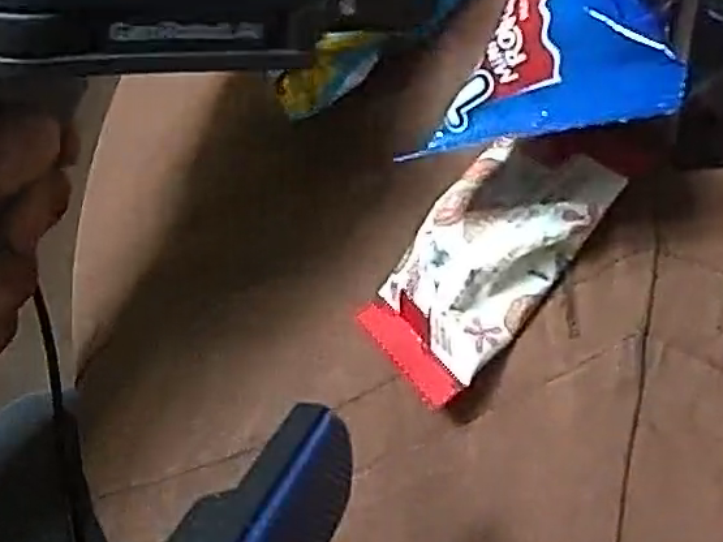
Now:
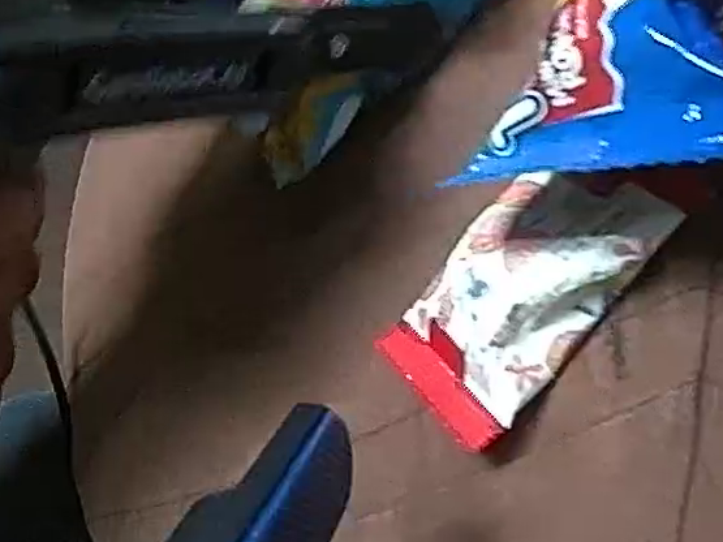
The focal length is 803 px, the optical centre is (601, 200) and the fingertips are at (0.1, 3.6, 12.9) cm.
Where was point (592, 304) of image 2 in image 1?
[545, 269]
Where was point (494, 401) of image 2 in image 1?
[455, 362]
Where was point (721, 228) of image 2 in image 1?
[662, 192]
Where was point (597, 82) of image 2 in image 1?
[537, 58]
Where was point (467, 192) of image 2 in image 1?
[432, 167]
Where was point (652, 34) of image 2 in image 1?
[587, 11]
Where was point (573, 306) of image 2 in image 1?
[528, 271]
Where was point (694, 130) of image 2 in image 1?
[624, 96]
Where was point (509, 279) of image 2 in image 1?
[468, 248]
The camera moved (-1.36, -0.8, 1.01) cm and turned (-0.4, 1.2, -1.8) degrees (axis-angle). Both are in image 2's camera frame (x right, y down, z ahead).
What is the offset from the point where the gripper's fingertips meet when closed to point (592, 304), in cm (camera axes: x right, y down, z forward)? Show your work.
Match in image 1: (545, 269)
Lens distortion: small
Corrected for the turn = (545, 269) rotated by (0.4, -1.2, 1.8) degrees = (526, 261)
Shift in x = 526 − 592 = -66 px
Pixels from centre = 526 − 601 = -75 px
Depth = (focal length × move right − pixels from centre × move ahead) ÷ shift = (803 × (-1.36) − (-75) × 1.01) ÷ (-66) = (-1092.08 − (-75.75)) ÷ (-66) = -1016.33 ÷ (-66) = 15.4 cm
Right of the camera = (x − centre x) × depth ÷ focal length = (592 − 601) × 15.4 ÷ 803 = -0.2 cm
Down from the camera = (y − centre y) × depth ÷ focal length = (304 − 200) × 15.4 ÷ 803 = 2.0 cm
Offset = (right, down, depth) − fingertips = (-0.2, 2.0, 15.4) − (0.1, 3.6, 12.9) = (-0.3, -1.6, 2.5) cm
Between the fingers? no
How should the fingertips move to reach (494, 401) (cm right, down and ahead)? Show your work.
Match in image 1: (455, 362)
Lens distortion: small
Corrected for the turn = (455, 362) rotated by (0.4, -1.2, 1.8) degrees = (433, 352)
Shift in x = 433 − 494 = -61 px
Pixels from centre = 433 − 601 = -168 px
Depth = (focal length × move right − pixels from centre × move ahead) ÷ shift = (803 × (-1.36) − (-168) × 1.01) ÷ (-61) = (-1092.08 − (-169.68)) ÷ (-61) = -922.4 ÷ (-61) = 15.1 cm
Right of the camera = (x − centre x) × depth ÷ focal length = (494 − 601) × 15.1 ÷ 803 = -2.0 cm
Down from the camera = (y − centre y) × depth ÷ focal length = (401 − 200) × 15.1 ÷ 803 = 3.8 cm
Offset = (right, down, depth) − fingertips = (-2.0, 3.8, 15.1) − (0.1, 3.6, 12.9) = (-2.1, 0.2, 2.2) cm
Between the fingers? no
